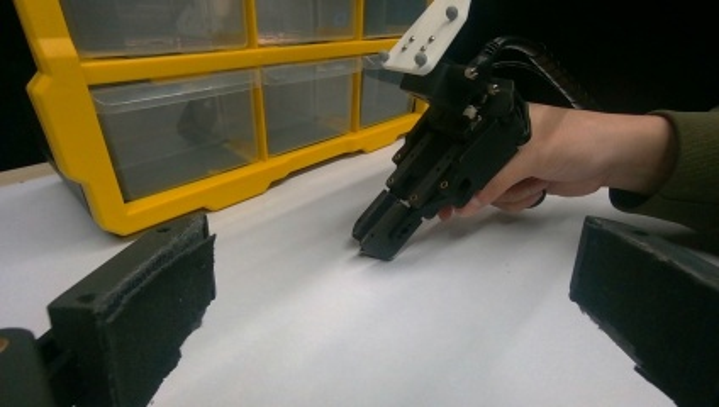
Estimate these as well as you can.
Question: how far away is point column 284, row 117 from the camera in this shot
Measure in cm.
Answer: Estimated at 33.5 cm.

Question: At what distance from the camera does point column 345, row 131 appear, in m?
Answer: The camera is 0.400 m from point column 345, row 131.

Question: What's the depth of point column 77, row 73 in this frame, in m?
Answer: It's about 0.203 m away.

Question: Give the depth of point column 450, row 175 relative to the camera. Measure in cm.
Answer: 23.4 cm.

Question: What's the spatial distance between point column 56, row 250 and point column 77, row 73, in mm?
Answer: ~124 mm

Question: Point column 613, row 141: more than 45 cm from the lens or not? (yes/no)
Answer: no

